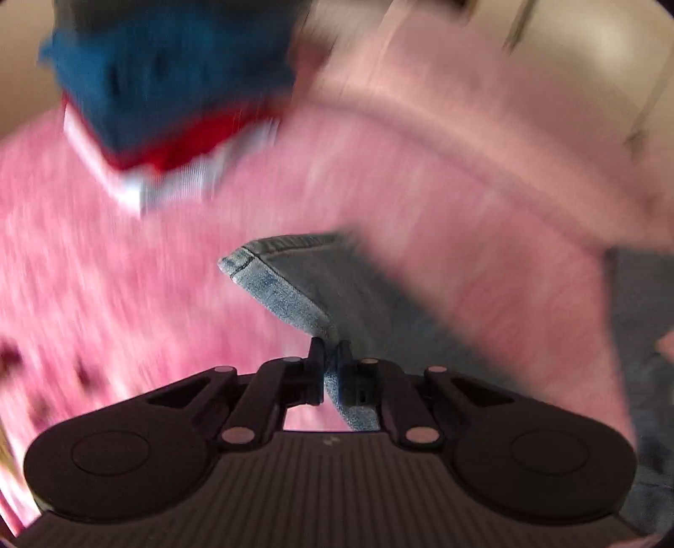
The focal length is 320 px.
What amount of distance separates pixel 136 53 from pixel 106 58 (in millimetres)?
26

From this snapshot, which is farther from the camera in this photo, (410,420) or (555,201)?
(555,201)

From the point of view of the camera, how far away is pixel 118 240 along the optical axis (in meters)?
0.24

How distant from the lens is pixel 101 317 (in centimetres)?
20.1

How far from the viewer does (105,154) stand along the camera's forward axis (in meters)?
0.23

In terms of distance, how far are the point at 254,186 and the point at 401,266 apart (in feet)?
0.59

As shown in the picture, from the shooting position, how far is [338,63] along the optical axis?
16.61 inches

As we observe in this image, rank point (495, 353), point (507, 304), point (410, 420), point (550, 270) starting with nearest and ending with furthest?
point (410, 420)
point (495, 353)
point (507, 304)
point (550, 270)

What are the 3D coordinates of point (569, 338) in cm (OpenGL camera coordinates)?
(29.7, -8.2, -30.5)

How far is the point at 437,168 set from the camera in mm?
434

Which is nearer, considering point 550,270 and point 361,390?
point 361,390

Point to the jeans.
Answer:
[291, 291]

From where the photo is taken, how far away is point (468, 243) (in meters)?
0.35

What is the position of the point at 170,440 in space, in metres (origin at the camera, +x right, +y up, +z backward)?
(-0.035, -0.036, -0.055)

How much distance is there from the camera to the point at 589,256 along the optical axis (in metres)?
0.41

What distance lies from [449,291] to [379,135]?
0.28 m

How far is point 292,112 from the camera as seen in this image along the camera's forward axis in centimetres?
44.2

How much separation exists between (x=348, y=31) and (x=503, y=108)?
331mm
